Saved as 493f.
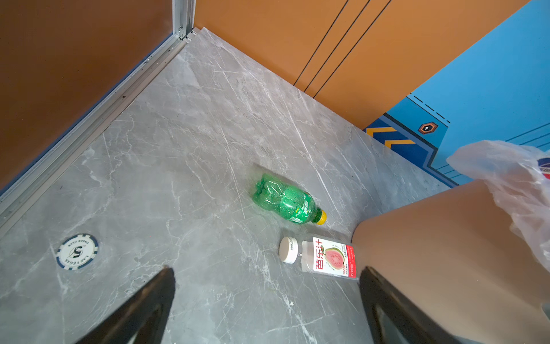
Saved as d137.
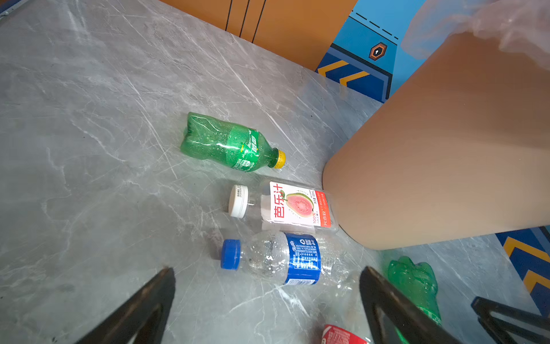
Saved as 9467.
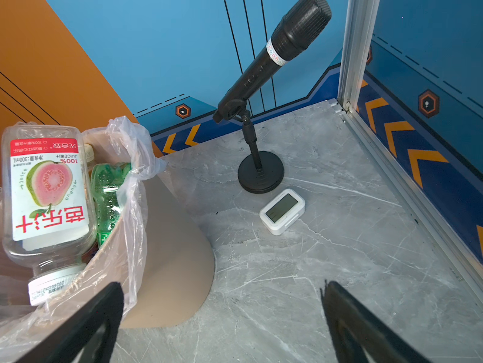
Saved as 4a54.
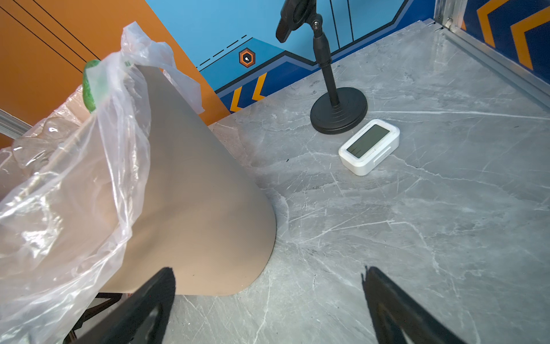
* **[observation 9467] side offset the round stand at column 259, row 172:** 3.8 in right.
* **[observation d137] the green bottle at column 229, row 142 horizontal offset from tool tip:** 1.9 in left.
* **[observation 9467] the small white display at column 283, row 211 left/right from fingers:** 5.0 in right.
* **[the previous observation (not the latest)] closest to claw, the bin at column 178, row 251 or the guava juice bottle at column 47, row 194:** The guava juice bottle.
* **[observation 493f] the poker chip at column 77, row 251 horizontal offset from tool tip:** 9.6 in left.
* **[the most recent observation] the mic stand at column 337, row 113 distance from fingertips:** 14.1 in.
